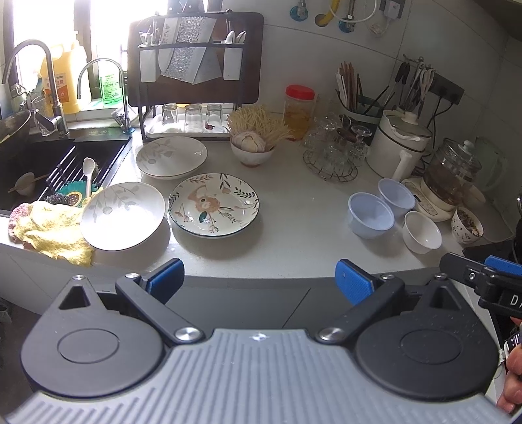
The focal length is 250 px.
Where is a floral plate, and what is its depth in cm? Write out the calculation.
Pixel: (209, 205)
Endpoints: (168, 205), (258, 205)
Apparent span = 258 − 168 = 90 px
Real span ≈ 18.5 cm
Distance from the camera = focal length × real span ÷ apparent span = 250 × 18.5 ÷ 90 = 51.4 cm
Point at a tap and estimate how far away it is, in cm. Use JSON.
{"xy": [58, 122], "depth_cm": 60.5}
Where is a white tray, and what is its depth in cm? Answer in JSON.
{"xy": [153, 130], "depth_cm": 69.5}
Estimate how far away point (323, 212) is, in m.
0.554
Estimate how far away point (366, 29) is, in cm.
59.7
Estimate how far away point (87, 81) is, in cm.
70.7
